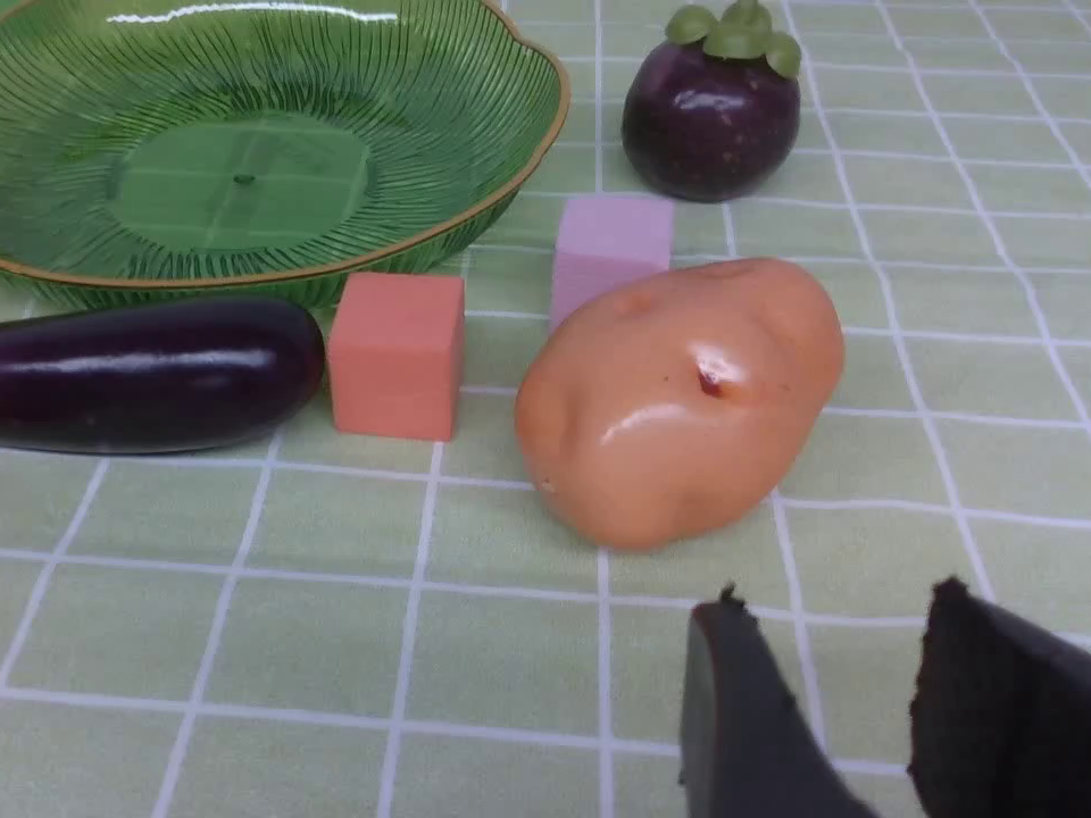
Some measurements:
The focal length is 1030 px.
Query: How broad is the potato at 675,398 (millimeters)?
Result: 84 millimeters
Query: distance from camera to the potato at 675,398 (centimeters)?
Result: 22.9 centimeters
